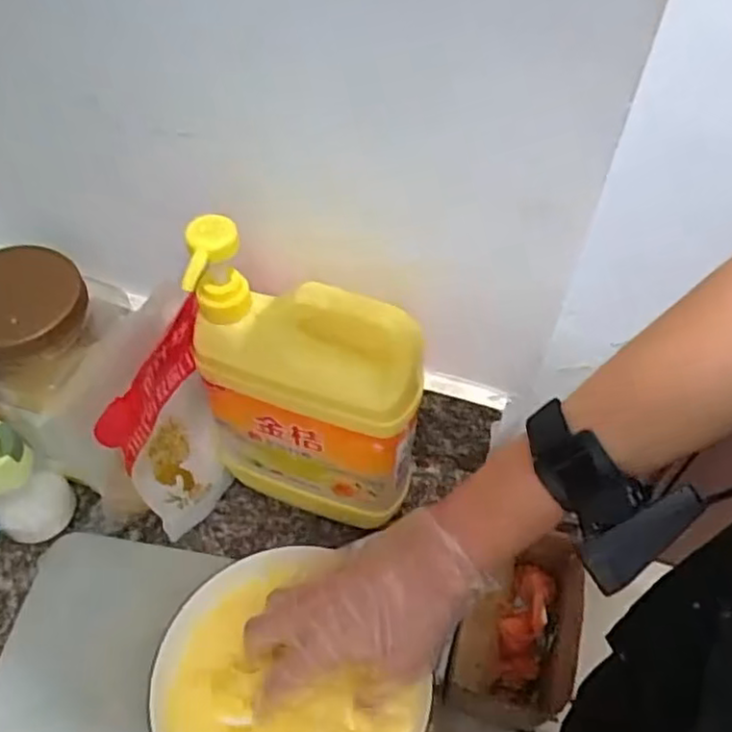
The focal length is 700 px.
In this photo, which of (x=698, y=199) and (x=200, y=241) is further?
(x=698, y=199)

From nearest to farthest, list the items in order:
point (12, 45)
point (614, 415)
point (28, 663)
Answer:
point (614, 415) < point (12, 45) < point (28, 663)

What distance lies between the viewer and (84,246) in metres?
0.529

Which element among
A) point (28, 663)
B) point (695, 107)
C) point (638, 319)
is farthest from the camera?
point (638, 319)

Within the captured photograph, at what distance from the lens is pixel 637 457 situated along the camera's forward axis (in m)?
0.361

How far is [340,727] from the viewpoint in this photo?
44.1 cm

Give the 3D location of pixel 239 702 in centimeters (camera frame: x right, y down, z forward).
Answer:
(-8.3, 22.1, 44.7)

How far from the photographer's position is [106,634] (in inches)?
20.13

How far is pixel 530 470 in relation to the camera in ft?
1.207

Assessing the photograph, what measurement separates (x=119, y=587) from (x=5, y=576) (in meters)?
0.090

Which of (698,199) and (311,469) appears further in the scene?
(698,199)

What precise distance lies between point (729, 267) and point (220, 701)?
394mm

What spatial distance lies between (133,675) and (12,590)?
11.6cm

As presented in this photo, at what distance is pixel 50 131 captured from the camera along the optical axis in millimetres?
453

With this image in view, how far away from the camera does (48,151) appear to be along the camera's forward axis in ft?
1.533

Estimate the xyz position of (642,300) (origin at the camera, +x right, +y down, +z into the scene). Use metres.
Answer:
(0.290, -0.068, 0.741)

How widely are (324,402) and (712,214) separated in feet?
1.604

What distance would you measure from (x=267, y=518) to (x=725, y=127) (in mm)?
537

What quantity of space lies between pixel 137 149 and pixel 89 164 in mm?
49

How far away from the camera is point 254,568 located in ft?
1.610

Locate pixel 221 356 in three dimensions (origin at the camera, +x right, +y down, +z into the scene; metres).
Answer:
(-0.090, -0.006, 0.431)

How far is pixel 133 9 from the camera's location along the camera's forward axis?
0.348m
